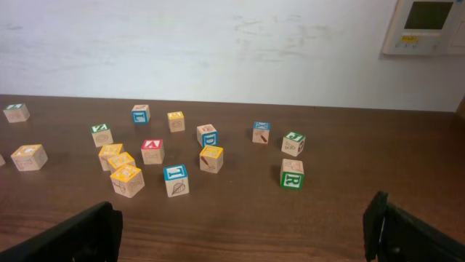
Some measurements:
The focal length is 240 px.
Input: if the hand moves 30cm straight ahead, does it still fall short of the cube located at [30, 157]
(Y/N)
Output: N
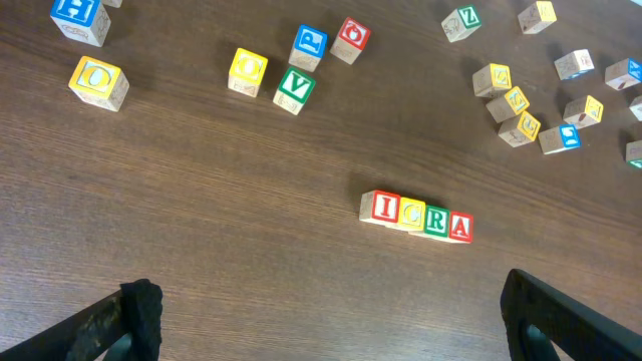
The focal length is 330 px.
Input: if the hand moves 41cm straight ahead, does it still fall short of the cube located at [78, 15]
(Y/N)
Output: N
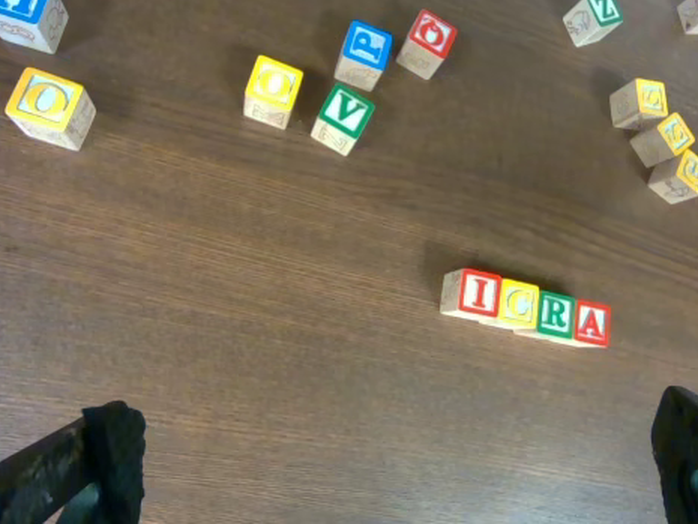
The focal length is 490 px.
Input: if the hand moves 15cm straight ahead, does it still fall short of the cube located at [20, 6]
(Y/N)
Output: Y
